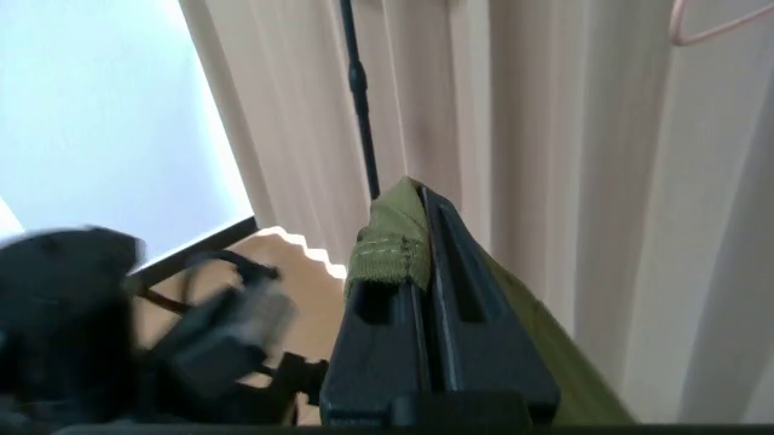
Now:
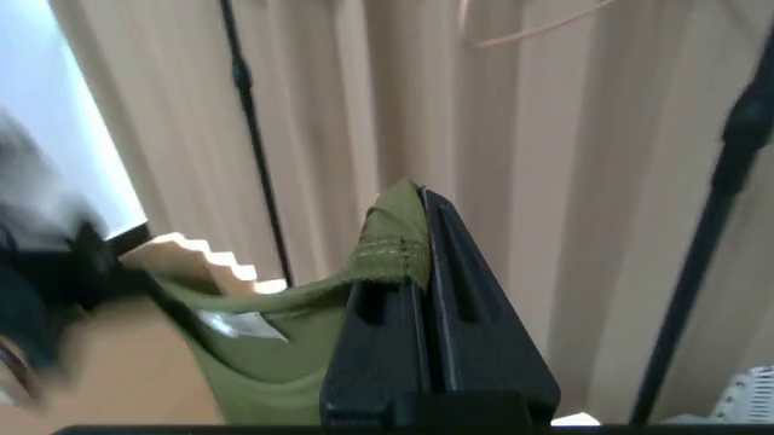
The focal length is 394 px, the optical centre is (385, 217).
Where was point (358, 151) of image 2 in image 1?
[468, 153]
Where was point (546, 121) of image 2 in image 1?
[701, 120]
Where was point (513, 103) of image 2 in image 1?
[660, 100]
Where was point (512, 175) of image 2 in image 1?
[650, 182]
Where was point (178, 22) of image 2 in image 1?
[295, 29]
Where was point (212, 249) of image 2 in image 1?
[308, 245]
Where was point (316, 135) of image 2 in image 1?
[426, 137]
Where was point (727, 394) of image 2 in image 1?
out of view
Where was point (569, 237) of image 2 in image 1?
[719, 255]
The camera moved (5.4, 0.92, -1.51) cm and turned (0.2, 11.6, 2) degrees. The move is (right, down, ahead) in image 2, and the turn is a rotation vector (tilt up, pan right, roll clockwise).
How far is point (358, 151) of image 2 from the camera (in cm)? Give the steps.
Match in image 1: (468, 153)
Lens distortion: small
Corrected for the turn = (468, 153) rotated by (-0.2, -11.6, -2) degrees = (385, 154)
Shift in x = 385 − 358 = 27 px
Pixels from centre = 385 − 385 = 0 px
Depth = (focal length × move right − pixels from centre × move ahead) ÷ shift = (394 × 5.4 − 0 × (-1.51)) ÷ 27 = (2127.6 − 0) ÷ 27 = 2127.6 ÷ 27 = 78.8 cm
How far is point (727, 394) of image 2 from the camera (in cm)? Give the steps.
Match in image 1: out of view, so can't triangulate
Depth ≈ 57.5 cm
